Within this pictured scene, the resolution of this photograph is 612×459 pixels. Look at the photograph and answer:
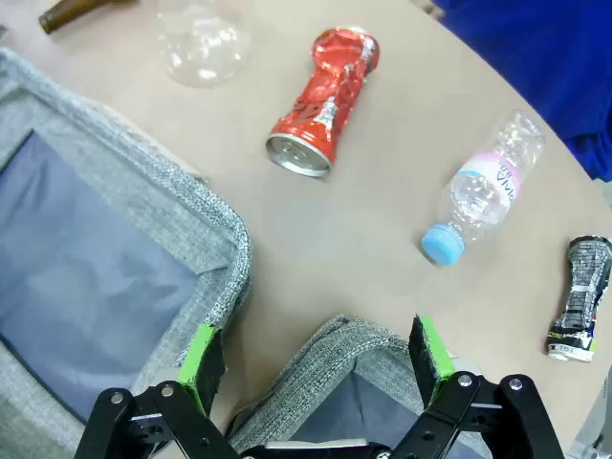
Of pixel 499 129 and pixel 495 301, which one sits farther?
pixel 499 129

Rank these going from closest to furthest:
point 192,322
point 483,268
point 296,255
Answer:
point 192,322 < point 296,255 < point 483,268

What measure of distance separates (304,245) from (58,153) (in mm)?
225

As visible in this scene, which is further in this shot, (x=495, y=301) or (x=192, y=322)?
(x=495, y=301)

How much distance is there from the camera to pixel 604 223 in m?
0.33

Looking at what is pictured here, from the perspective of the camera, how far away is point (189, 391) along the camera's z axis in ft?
0.32

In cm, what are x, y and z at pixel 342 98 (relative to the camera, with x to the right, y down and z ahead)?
(2.8, -10.4, 24.6)

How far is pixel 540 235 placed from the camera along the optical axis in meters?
0.31

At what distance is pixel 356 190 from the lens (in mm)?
280

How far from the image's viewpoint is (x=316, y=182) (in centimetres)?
27.6

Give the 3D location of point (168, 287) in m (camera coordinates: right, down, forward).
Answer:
(-0.101, 0.037, 0.241)

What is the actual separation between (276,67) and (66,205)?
0.21m

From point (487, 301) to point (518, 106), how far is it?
22.5cm

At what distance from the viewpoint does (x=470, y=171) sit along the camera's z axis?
0.842 feet

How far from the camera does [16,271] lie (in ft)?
0.72

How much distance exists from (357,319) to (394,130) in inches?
6.53

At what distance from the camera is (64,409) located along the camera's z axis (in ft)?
0.67
